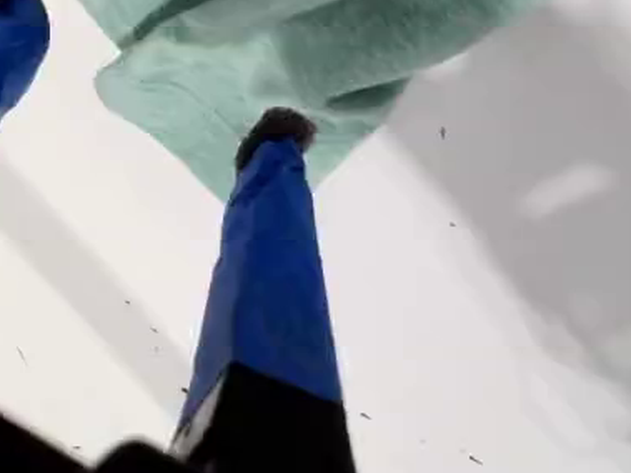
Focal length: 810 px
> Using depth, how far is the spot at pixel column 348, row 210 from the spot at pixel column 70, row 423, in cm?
The vector from the spot at pixel column 348, row 210 to the spot at pixel column 70, row 423 has a length of 18.1 centimetres.
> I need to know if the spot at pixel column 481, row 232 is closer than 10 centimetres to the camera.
no
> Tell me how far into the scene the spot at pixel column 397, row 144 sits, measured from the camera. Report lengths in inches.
The depth of the spot at pixel column 397, row 144 is 7.9 inches.
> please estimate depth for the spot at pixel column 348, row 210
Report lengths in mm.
From the lens, the spot at pixel column 348, row 210 is about 217 millimetres away.
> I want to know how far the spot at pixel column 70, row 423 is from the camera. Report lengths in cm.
The distance between the lens and the spot at pixel column 70, row 423 is 33.4 centimetres.
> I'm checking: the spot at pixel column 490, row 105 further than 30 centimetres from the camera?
no
